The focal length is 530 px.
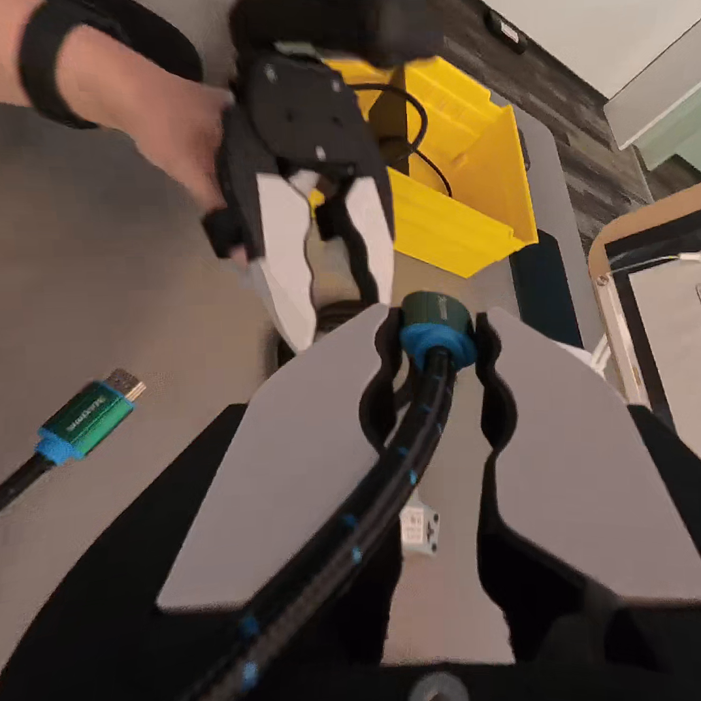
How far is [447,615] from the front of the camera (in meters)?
0.41

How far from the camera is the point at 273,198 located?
0.27 metres

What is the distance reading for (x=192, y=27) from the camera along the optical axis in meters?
0.54

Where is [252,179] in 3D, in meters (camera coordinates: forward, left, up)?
(0.267, 0.043, 0.083)

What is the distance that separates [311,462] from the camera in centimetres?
8.5

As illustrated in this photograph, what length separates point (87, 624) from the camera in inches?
2.69

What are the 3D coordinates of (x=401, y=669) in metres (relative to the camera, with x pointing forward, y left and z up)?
(0.053, -0.006, -0.032)

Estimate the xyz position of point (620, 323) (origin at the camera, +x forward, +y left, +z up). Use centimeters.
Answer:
(44.6, -25.3, 2.4)

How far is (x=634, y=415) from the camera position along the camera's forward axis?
0.08 metres

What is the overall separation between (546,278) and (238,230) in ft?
1.68

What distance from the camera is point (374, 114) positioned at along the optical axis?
0.60 m

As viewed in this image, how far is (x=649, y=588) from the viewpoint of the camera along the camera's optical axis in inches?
2.32

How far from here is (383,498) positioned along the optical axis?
78mm
